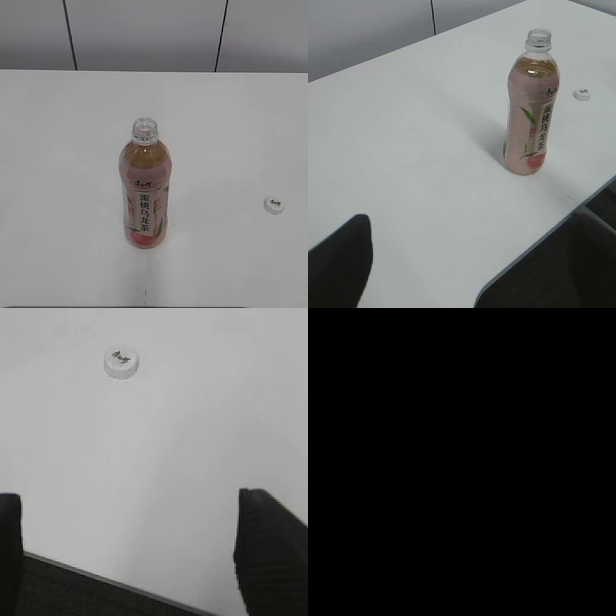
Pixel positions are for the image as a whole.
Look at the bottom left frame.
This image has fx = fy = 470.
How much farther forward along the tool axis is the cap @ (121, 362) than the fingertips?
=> About 29.5 centimeters.
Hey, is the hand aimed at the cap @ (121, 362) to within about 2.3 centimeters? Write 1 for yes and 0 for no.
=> 0
